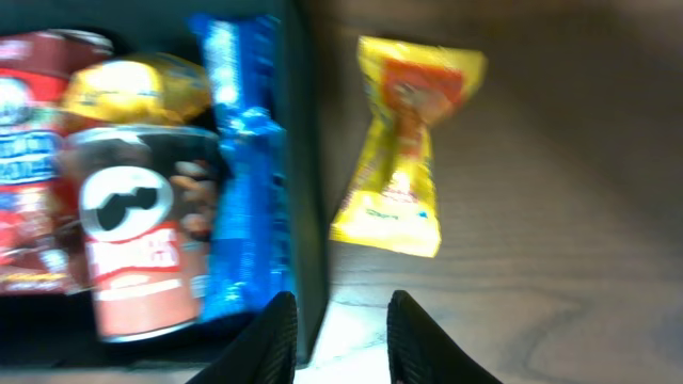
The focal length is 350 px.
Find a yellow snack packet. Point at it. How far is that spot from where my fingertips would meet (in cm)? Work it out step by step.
Where the fingertips would meet: at (337, 317), depth ≈ 9.5 cm
Yellow snack packet: at (406, 144), depth ≈ 19.0 cm
Forward = object depth - fingertip depth = 19.0 - 9.5 = 9.5 cm
Right of the fingertips ≈ 3.7 cm
Down from the fingertips ≈ -6.0 cm
Total distance = √(forward² + right² + down²) = √(9.5² + 3.7² + (-6.0)²) = 11.8 cm
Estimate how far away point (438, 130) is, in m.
0.218
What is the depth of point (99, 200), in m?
0.164
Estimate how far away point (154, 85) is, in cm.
17.3
